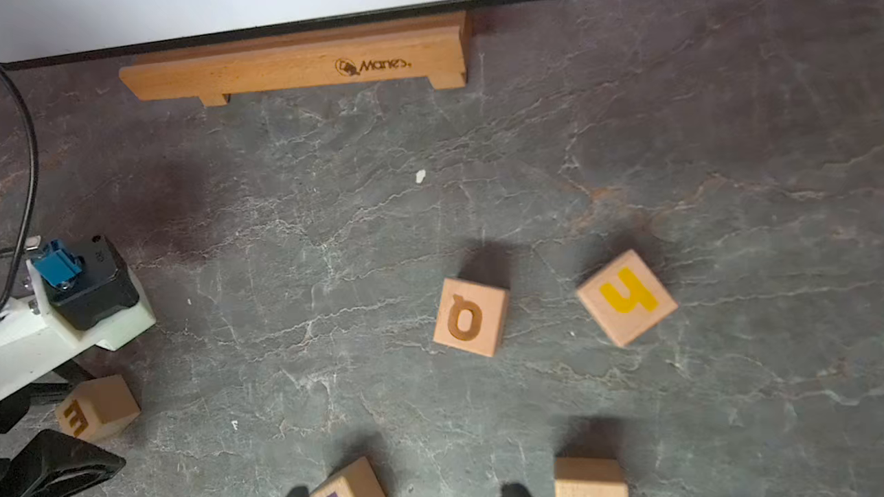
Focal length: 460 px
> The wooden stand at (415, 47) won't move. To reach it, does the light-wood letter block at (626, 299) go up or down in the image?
up
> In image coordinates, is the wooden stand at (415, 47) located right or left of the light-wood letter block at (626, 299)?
left
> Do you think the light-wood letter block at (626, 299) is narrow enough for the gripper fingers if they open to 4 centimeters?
yes
